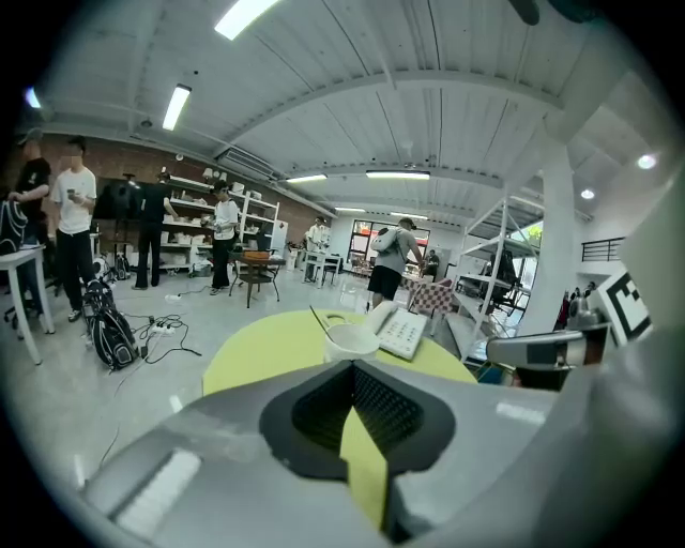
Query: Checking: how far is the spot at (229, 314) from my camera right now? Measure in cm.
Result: roughly 157 centimeters
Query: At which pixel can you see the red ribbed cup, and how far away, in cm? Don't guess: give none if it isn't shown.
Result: none
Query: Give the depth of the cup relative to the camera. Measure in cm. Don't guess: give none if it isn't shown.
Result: roughly 29 centimeters
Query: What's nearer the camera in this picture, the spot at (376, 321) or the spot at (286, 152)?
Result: the spot at (376, 321)
